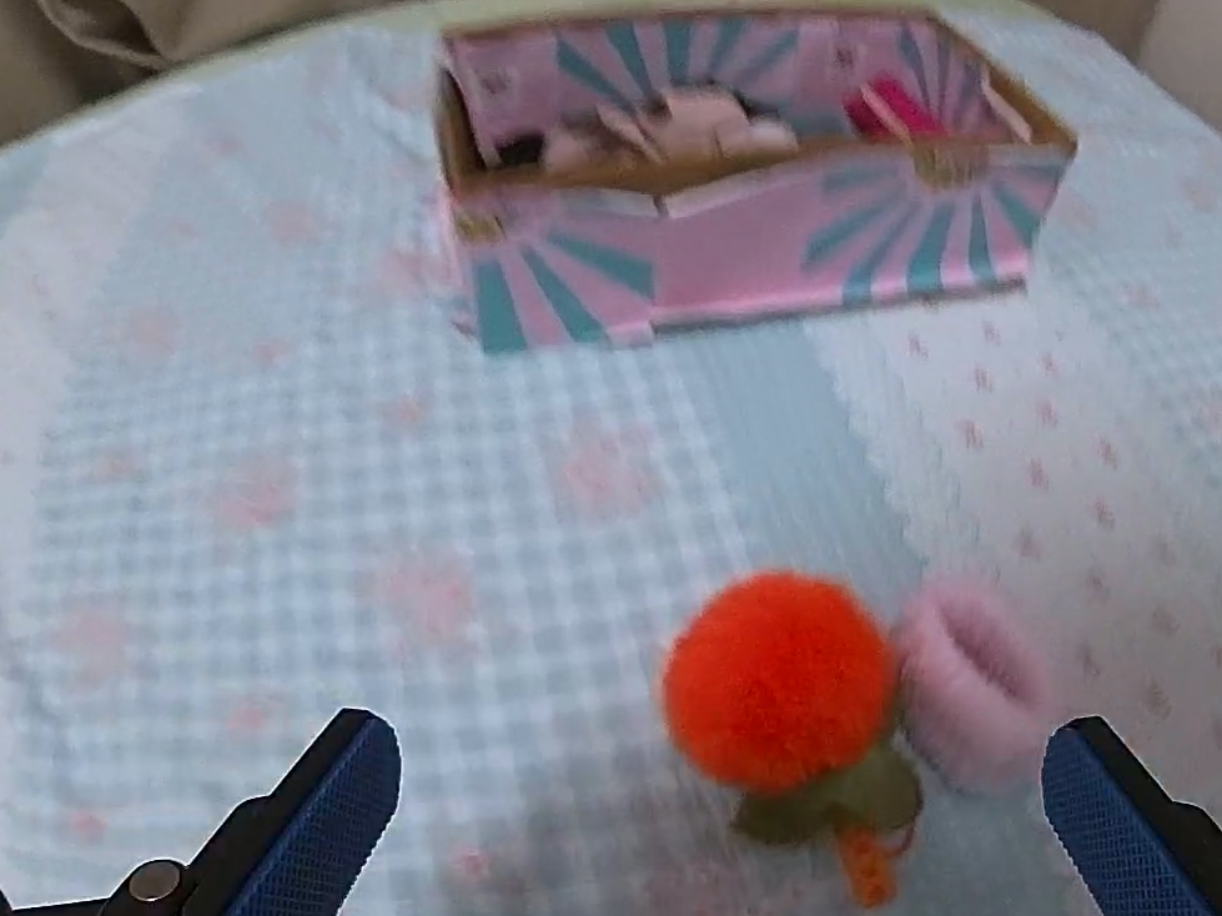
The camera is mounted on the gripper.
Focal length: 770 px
(1) Jaw opening for the orange pompom (centimeters)?
Solution: Somewhere near 8.1 cm.
(2) depth from camera for the orange pompom
(Unit: centimeters)
Solution: Maybe 25.9 cm.
